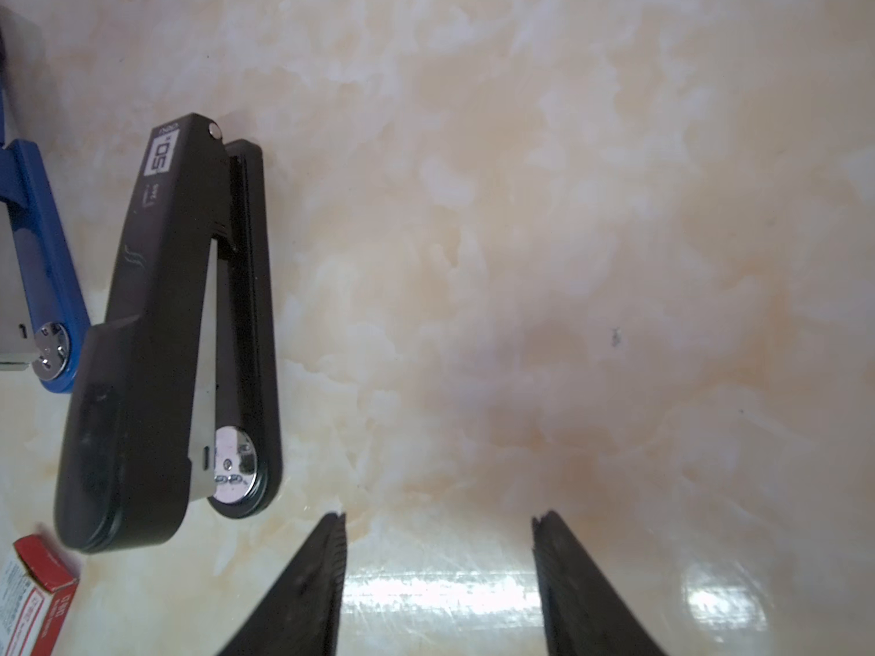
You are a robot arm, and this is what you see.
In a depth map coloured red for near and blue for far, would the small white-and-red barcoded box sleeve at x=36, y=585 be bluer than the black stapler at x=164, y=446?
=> yes
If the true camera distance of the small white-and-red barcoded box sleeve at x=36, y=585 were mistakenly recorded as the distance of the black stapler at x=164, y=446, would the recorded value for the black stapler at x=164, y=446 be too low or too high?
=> too high
